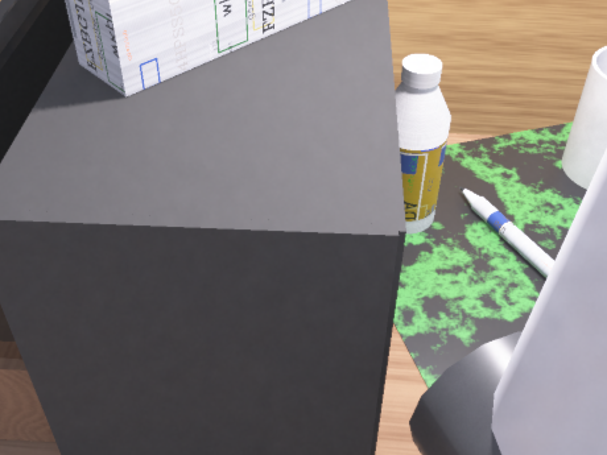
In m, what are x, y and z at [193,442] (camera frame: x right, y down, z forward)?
(-0.067, 0.131, 0.443)

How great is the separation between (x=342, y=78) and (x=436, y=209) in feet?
0.88

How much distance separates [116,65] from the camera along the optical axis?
1.296 feet

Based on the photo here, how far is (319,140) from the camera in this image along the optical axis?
0.38 m

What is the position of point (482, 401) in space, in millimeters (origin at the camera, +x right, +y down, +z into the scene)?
(80, 78, 326)

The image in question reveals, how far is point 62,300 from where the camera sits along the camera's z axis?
14.24 inches

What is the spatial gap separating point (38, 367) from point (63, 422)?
0.05m

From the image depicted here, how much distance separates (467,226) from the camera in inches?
25.43

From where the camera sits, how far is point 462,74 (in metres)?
1.10

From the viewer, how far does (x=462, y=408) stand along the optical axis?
33.0cm

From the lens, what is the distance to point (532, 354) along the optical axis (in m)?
0.28

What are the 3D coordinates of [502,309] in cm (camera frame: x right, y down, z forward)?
(15.5, 6.4, 57.3)

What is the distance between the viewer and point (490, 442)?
31.6 centimetres

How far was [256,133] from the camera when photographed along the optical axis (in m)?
0.38
